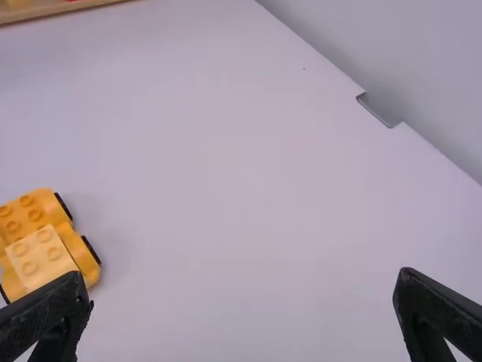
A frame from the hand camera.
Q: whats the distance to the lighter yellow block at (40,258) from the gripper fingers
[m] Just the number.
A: 0.178
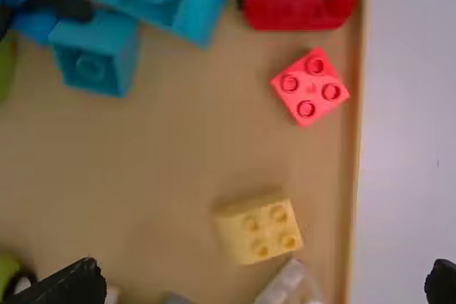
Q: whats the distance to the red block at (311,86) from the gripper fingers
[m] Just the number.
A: 0.115
